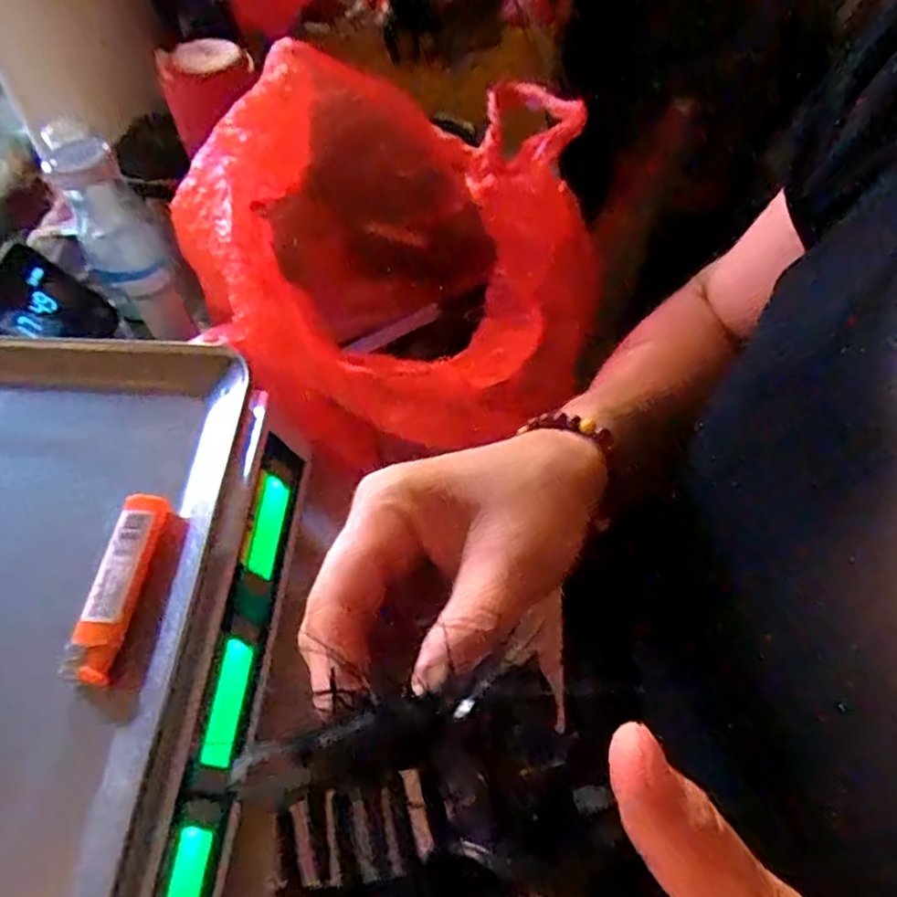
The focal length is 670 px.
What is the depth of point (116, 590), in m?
0.282
